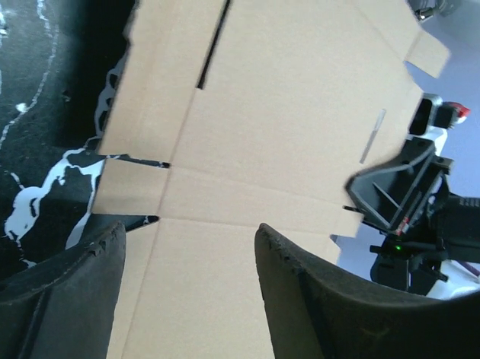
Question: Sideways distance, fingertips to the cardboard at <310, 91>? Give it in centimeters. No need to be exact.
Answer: right 8 centimeters

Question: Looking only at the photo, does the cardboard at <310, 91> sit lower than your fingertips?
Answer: no

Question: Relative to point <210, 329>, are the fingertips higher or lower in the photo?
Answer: higher

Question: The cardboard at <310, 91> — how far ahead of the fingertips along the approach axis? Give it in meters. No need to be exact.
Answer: roughly 0.11 meters

